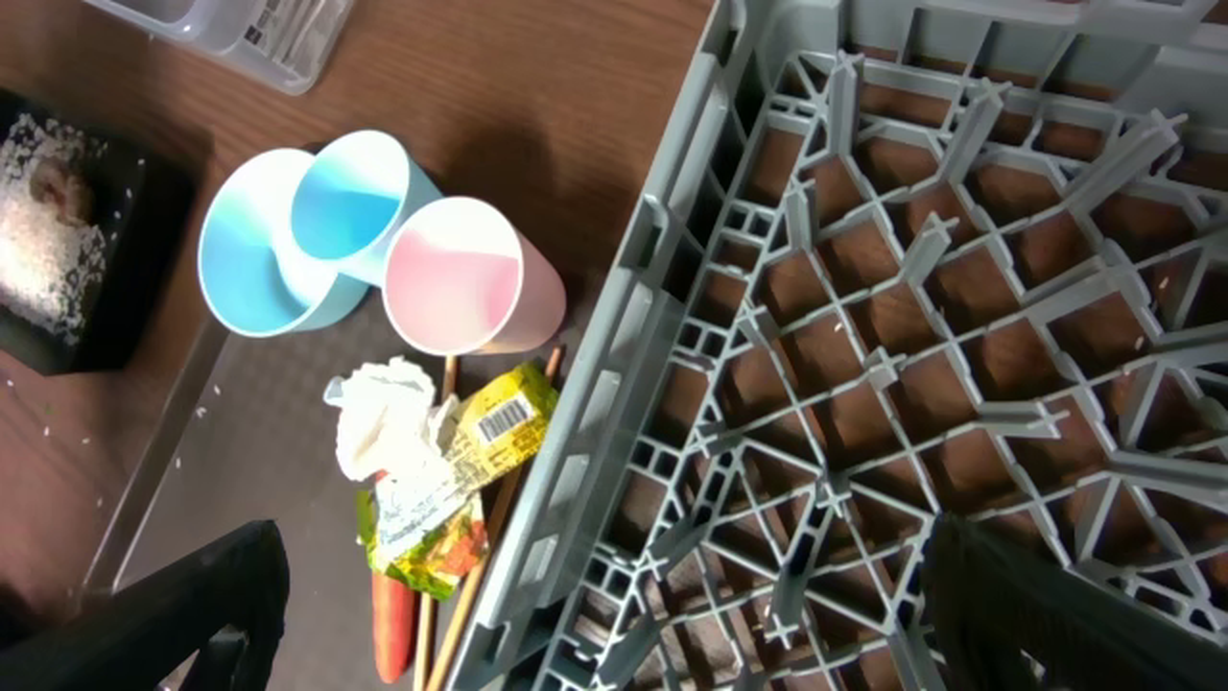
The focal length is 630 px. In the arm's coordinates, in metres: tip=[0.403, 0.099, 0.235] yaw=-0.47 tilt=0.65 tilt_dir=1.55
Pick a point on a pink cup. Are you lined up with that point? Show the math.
Pink cup: at (474, 298)
Spot straight below the gripper: (754, 479)
Gap right in the image ≈ -0.145 m
Gap up in the image ≈ 0.095 m
Image right, in the arm's axes = (cos(yaw), sin(yaw)) = (cos(-0.47), sin(-0.47)) = (0.892, -0.453)
Image up, in the arm's axes = (-sin(yaw), cos(yaw)) = (0.453, 0.892)
Move = gap right × image right + gap up × image up = -0.145 × (0.892, -0.453) + 0.095 × (0.453, 0.892) = (-0.086, 0.150) m
New position = tip + move = (0.403, 0.099) + (-0.086, 0.150) = (0.317, 0.249) m
Length of the move = √((-0.086)² + 0.150²) = 0.173 m
Lined up (within 0.02 m)? 0.173 ≥ 0.02, so no
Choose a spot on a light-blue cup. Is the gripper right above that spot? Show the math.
Light-blue cup: at (365, 189)
Spot straight below the gripper: (754, 479)
Gap right in the image ≈ -0.210 m
Gap up in the image ≈ 0.159 m
Image right, in the arm's axes = (cos(yaw), sin(yaw)) = (cos(-0.47), sin(-0.47)) = (0.892, -0.453)
Image up, in the arm's axes = (-sin(yaw), cos(yaw)) = (0.453, 0.892)
Move = gap right × image right + gap up × image up = -0.210 × (0.892, -0.453) + 0.159 × (0.453, 0.892) = (-0.115, 0.237) m
New position = tip + move = (0.403, 0.099) + (-0.115, 0.237) = (0.288, 0.336) m
Length of the move = √((-0.115)² + 0.237²) = 0.263 m
Lined up (within 0.02 m)? 0.263 ≥ 0.02, so no
